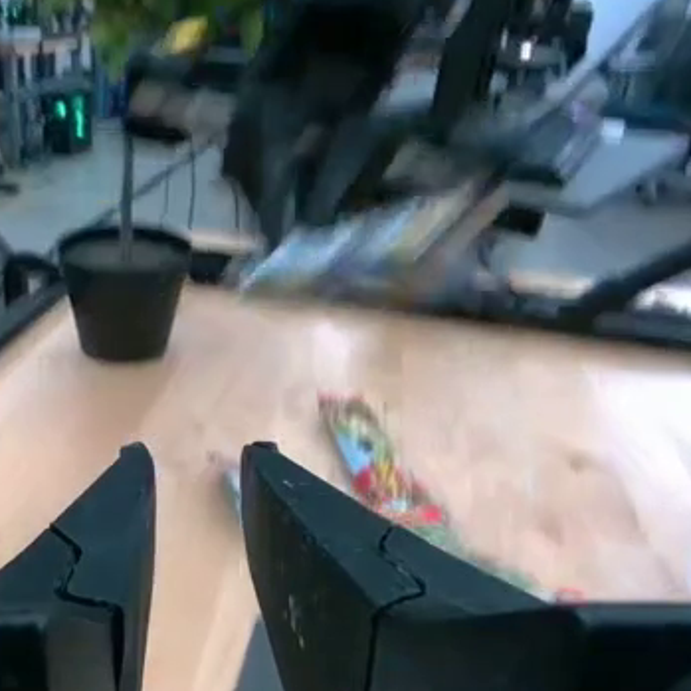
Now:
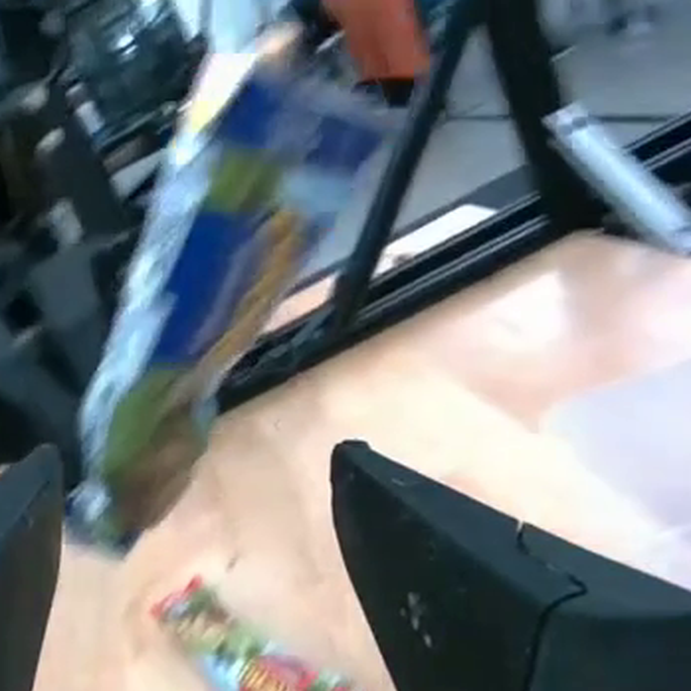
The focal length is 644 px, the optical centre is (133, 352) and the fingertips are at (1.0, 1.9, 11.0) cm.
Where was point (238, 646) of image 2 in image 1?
[377, 446]
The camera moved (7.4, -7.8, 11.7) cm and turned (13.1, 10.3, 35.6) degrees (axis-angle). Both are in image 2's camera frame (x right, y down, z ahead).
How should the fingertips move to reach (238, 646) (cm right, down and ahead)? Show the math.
Same point in image 1: (377, 446)
Lens distortion: small
Without the rotation = (377, 446) rotated by (-13.1, -10.3, -35.6) degrees = (316, 459)
Parallax in y = 459 − 646 = -187 px
Pixels from centre = 459 − 352 = 107 px
Depth = (focal length × move down − pixels from centre × move ahead) / parallax = (644 × (-7.8) − 107 × 11.7) / (-187) = (-5023.2 − 1251.9) / (-187) = -6275.1 / (-187) = 33.6 cm
Right of the camera = (x − centre x) × depth / focal length = (238 − 133) × 33.6 / 644 = 5.5 cm
Down from the camera = (y − centre y) × depth / focal length = (646 − 352) × 33.6 / 644 = 15.3 cm
From the fingertips = (right, down, depth) − fingertips = (5.5, 15.3, 33.6) − (1.0, 1.9, 11.0) = (4.5, 13.4, 22.6) cm
Between the fingers? no
